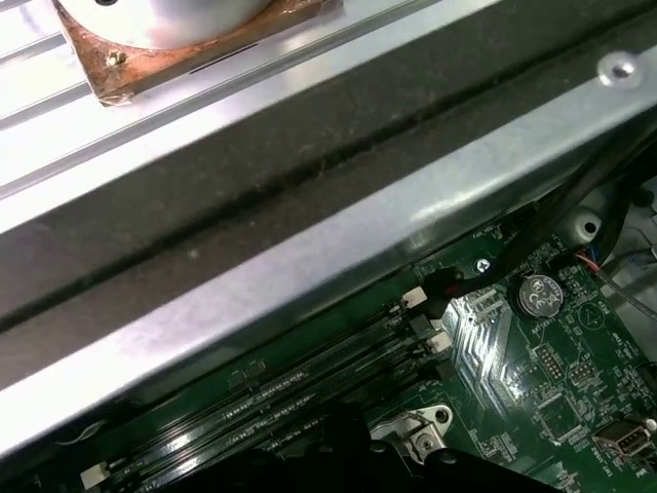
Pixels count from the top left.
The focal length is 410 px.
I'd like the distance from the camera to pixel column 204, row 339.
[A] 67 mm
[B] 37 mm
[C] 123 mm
[B] 37 mm
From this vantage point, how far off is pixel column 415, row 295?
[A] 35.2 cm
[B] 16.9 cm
[B] 16.9 cm
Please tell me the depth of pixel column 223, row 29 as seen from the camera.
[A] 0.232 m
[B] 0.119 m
[A] 0.232 m
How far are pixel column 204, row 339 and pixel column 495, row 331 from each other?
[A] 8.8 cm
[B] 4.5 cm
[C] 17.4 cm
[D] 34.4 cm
[C] 17.4 cm
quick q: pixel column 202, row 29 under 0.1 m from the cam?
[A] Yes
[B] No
[B] No
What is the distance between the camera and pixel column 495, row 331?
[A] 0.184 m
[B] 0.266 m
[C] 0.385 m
[A] 0.184 m
